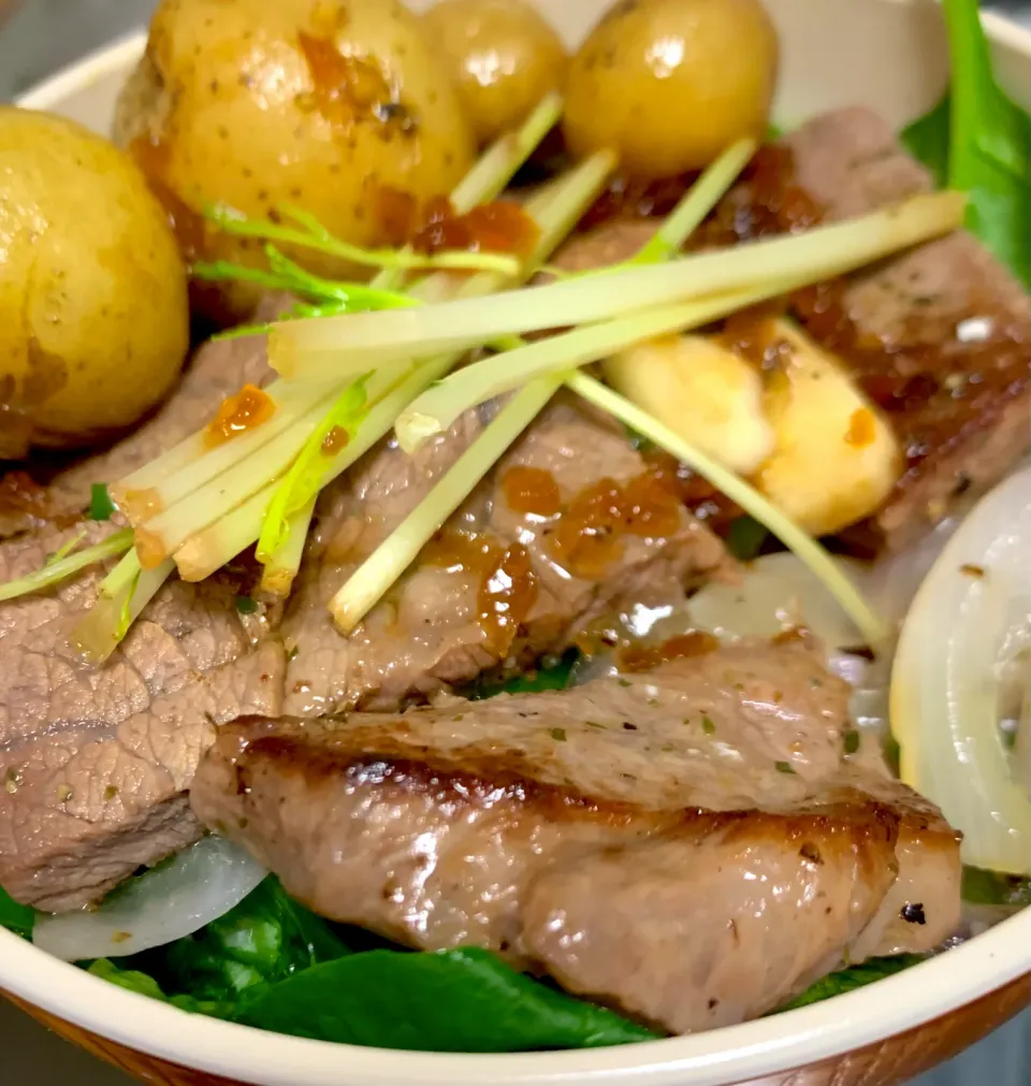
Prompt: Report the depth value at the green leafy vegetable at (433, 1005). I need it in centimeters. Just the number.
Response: 13.5

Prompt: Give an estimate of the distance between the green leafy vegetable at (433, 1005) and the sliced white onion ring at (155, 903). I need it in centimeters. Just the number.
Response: 3.9

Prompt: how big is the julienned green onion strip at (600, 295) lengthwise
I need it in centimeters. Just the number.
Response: 7.7

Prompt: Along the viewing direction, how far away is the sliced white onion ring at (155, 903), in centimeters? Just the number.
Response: 16.1

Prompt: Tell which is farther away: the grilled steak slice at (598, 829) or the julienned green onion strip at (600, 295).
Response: julienned green onion strip

